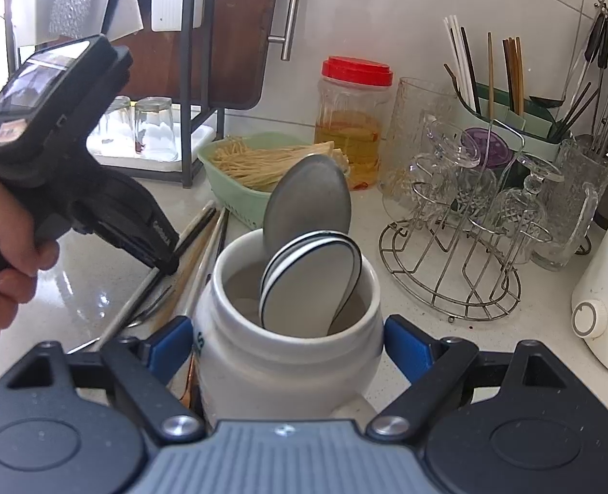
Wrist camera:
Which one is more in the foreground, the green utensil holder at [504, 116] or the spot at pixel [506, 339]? The spot at pixel [506, 339].
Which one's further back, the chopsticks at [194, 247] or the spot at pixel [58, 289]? The chopsticks at [194, 247].
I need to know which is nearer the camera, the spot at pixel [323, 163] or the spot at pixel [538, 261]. The spot at pixel [323, 163].
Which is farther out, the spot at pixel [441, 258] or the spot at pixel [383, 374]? The spot at pixel [441, 258].
